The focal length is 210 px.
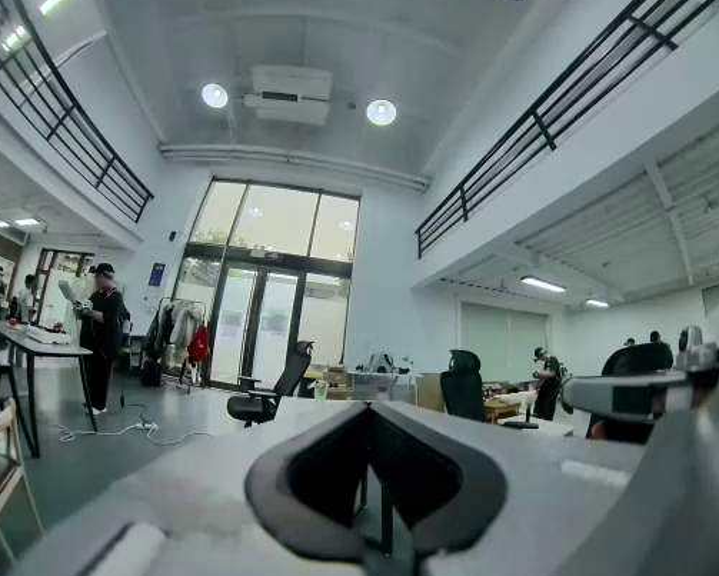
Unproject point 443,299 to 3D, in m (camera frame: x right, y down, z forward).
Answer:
(1.619, 0.218, 3.983)

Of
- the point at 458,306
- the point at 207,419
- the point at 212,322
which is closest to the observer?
the point at 207,419

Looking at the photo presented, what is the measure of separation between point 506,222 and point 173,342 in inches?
184.07

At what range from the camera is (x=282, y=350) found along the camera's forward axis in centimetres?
352.7

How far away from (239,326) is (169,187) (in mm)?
3307

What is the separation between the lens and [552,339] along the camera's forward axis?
4.354m

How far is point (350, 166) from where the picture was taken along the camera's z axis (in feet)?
12.878

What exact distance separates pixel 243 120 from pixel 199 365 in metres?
4.792

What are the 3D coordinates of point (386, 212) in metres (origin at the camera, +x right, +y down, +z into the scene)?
(0.543, -1.522, 4.177)

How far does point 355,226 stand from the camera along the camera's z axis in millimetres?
4274

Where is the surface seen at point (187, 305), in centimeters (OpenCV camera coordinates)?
(-279.7, 27.2, 298.2)

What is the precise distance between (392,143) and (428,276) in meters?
2.896

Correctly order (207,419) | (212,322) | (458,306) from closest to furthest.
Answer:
(207,419) < (212,322) < (458,306)

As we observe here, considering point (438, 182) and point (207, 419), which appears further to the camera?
point (438, 182)

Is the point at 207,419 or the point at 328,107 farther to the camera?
the point at 328,107

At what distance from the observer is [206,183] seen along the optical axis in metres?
3.766

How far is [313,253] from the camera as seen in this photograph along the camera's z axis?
3.980 meters

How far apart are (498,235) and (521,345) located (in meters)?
3.635

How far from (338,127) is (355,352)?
4.306m

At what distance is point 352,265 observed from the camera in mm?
4013

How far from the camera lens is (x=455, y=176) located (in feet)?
10.250

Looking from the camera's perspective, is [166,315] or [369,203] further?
[369,203]

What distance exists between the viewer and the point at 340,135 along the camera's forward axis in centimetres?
388.7
